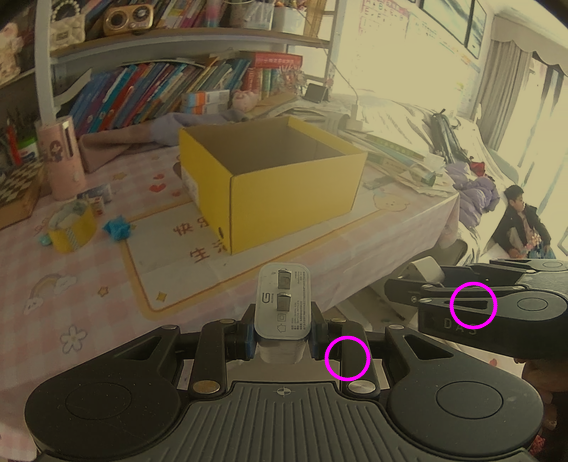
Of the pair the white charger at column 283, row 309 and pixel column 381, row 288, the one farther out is pixel column 381, row 288.
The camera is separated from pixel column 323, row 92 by 813 mm.
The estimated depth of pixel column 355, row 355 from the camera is 75 mm.
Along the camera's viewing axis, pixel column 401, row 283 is 179 mm out.
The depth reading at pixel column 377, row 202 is 513 mm.
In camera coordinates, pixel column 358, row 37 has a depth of 1102 mm.
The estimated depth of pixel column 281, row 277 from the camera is 125 mm.
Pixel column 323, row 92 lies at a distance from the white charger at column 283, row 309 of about 907 mm.
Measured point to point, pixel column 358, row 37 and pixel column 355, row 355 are 1615 mm apart.
